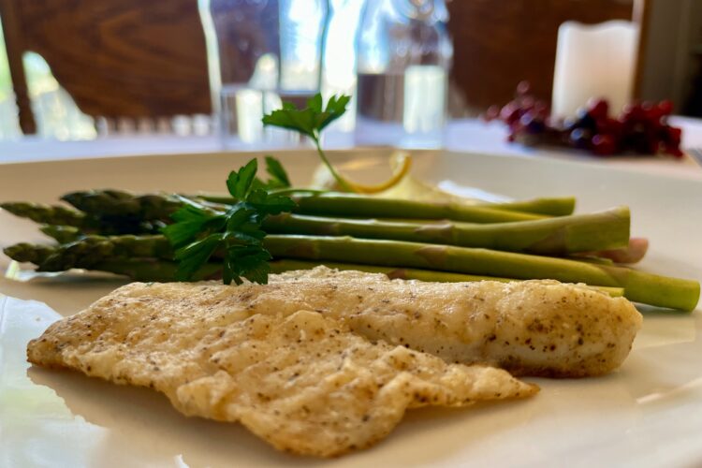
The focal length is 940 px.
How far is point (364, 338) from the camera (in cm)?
24.3
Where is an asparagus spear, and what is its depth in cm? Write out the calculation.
Pixel: (328, 205)
Edge pixels: (62, 197), (571, 212)
Apparent size = √((571 - 62)² + (212 - 197)²) = 509 px
Real size ≈ 18.0 cm
Depth = focal length · real size / apparent size = 940 · 18.0 / 509 = 33.2 cm
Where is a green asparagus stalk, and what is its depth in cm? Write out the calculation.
Pixel: (393, 258)
Edge pixels: (9, 249), (697, 286)
Apparent size = √((697 - 9)² + (286 - 249)²) = 689 px
Real size ≈ 21.5 cm
Depth = focal length · real size / apparent size = 940 · 21.5 / 689 = 29.3 cm
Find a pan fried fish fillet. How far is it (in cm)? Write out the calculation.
Pixel: (264, 367)
Edge pixels: (36, 341), (537, 389)
Apparent size = √((537 - 36)² + (389 - 341)²) = 503 px
Real size ≈ 12.5 cm
Depth = focal length · real size / apparent size = 940 · 12.5 / 503 = 23.4 cm
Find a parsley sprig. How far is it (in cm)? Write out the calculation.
Pixel: (230, 226)
Edge pixels: (177, 278), (285, 173)
Apparent size = √((285 - 177)² + (278 - 173)²) = 151 px
Real size ≈ 4.4 cm
Depth = focal length · real size / apparent size = 940 · 4.4 / 151 = 27.4 cm
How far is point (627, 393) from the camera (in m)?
0.235
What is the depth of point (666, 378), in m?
0.240
